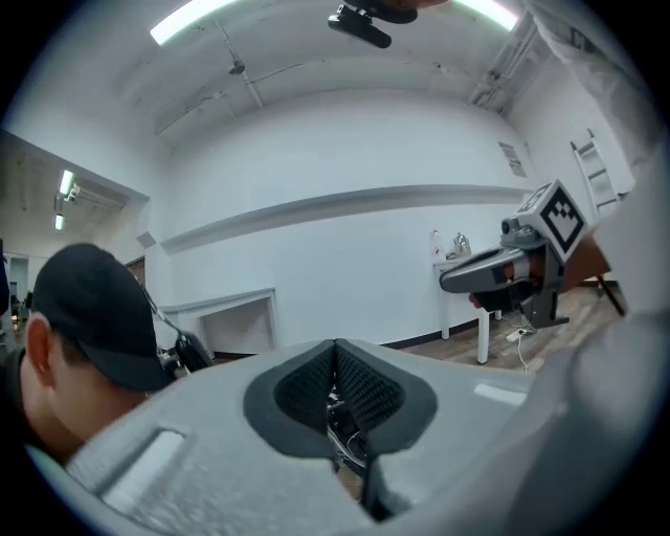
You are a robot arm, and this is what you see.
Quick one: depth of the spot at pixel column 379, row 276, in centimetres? The camera is 141.7 centimetres from the spot at pixel column 379, row 276.
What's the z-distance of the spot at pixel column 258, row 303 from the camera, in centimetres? Roughly 146.8 centimetres from the viewpoint.
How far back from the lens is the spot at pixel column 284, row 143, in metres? Depth: 1.404 metres.
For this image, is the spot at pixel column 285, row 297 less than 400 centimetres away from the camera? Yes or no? yes
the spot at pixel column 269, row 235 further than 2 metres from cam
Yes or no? no
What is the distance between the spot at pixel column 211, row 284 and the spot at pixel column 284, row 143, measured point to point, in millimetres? roughly 1738 millimetres
